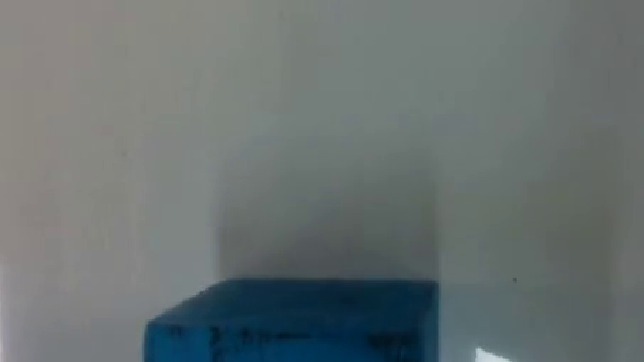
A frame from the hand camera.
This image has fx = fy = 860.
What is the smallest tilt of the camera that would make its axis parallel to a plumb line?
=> about 13 degrees
